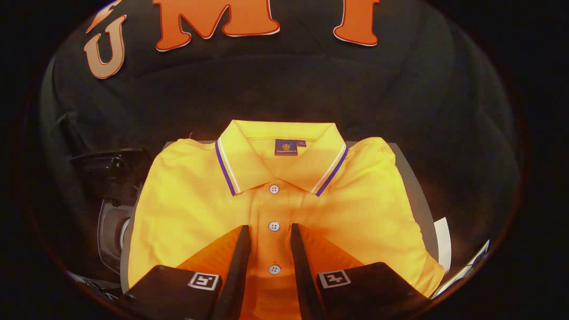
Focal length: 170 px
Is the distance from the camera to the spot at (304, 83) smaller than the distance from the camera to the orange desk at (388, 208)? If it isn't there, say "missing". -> missing
